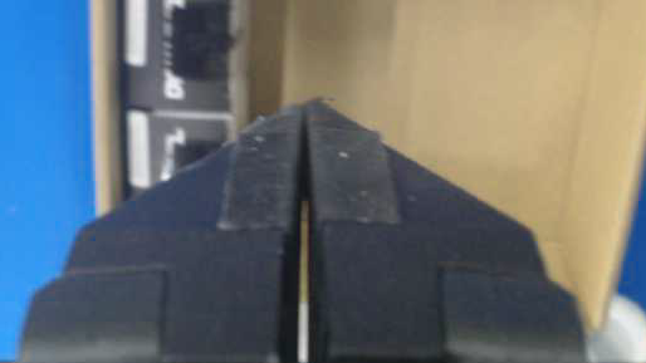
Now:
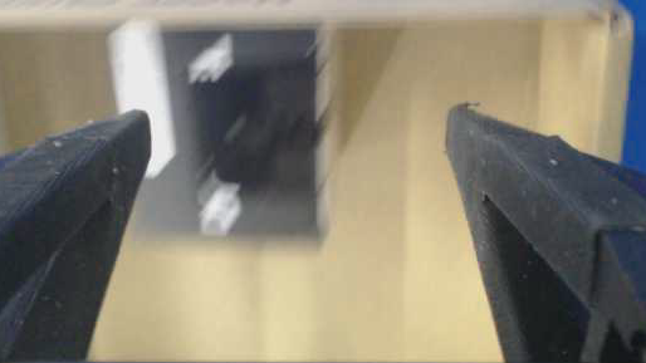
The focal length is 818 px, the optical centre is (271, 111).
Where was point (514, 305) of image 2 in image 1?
on the gripper
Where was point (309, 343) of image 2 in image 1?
[438, 101]
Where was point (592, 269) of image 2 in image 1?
on the gripper
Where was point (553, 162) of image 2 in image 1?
on the gripper
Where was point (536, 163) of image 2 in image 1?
on the gripper
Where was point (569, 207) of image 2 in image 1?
on the gripper
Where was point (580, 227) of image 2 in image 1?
on the gripper
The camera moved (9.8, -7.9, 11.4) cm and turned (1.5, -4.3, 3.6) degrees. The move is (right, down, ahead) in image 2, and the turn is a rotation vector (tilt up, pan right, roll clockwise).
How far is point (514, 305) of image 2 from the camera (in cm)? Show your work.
In image 1: it moves with the camera, so can't triangulate
Estimated depth ~ 12.8 cm
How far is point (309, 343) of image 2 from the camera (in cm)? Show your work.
In image 1: (438, 101)
Lens distortion: small
With the camera's turn undone = (438, 101) rotated by (-1.5, 4.3, -3.6) degrees = (503, 110)
Parallax in y = 110 - 343 = -233 px
Pixels from centre = 110 - 111 = -1 px
Depth = (focal length * move down - pixels from centre * move ahead) / parallax = (818 * (-7.9) - (-1) * 11.4) / (-233) = (-6462.2 - (-11.4)) / (-233) = -6450.8 / (-233) = 27.7 cm
